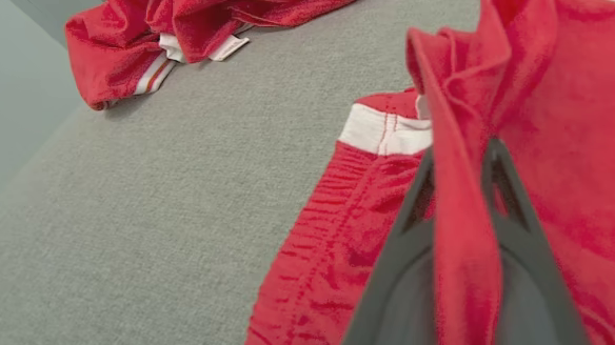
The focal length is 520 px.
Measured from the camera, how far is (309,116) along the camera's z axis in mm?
303

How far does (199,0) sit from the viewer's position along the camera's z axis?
416mm

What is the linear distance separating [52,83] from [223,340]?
32.89 inches

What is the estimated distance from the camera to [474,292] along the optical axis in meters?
0.070

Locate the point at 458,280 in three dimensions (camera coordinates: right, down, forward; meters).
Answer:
(0.021, 0.015, 0.071)

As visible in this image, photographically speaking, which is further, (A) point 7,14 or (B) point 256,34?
(A) point 7,14

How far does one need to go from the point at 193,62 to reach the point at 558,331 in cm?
40.2

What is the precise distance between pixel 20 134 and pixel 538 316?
99.2 centimetres

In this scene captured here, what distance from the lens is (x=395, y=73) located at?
0.282 m

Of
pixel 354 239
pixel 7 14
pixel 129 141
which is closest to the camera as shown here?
pixel 354 239

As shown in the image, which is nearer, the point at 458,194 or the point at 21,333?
the point at 458,194

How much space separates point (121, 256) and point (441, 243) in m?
0.279

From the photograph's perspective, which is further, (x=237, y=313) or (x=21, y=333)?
(x=21, y=333)

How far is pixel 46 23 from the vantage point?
94.1cm

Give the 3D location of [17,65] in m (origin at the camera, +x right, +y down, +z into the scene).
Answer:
(-0.439, -0.170, 0.919)

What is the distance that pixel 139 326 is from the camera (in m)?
0.280

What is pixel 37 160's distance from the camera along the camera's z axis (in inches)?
20.67

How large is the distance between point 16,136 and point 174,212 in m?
0.719

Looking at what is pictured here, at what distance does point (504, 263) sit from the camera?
71 mm

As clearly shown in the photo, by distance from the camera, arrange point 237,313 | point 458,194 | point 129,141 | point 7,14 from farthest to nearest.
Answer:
point 7,14
point 129,141
point 237,313
point 458,194

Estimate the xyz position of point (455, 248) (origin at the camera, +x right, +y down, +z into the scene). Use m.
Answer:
(0.021, 0.011, 0.074)

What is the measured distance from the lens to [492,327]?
0.220 ft

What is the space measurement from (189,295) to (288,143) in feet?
0.290
